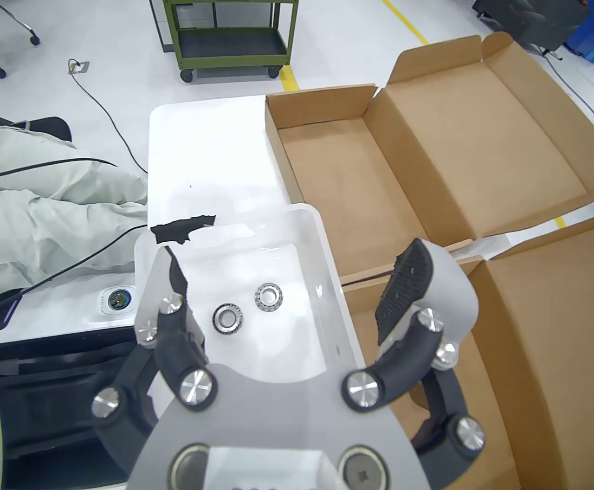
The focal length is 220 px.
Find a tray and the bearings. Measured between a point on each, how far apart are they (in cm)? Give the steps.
Tray: pixel (311, 260), depth ≈ 28.8 cm
Bearings: pixel (227, 319), depth ≈ 28.2 cm
Gap in the image plane ≈ 13.0 cm
Depth gap = 28.8 − 28.2 = 0.6 cm
Distance = √(gap in the image plane² + depth gap²) = √(13.0² + 0.6²) = 13.0 cm
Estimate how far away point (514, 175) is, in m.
0.302
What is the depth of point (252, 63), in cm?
123.1
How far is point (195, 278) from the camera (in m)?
0.305
